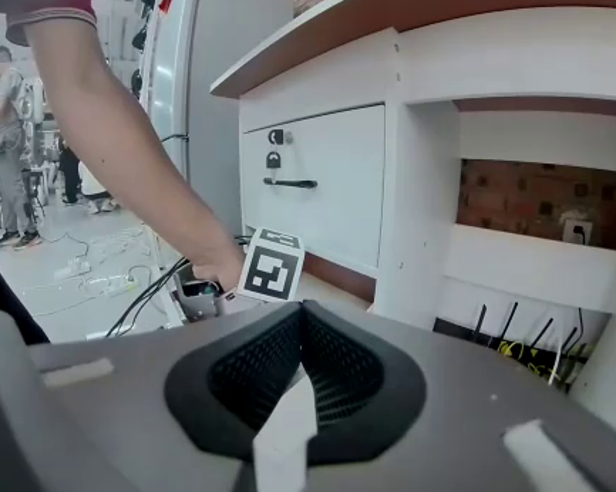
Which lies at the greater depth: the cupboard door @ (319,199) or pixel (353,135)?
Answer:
cupboard door @ (319,199)
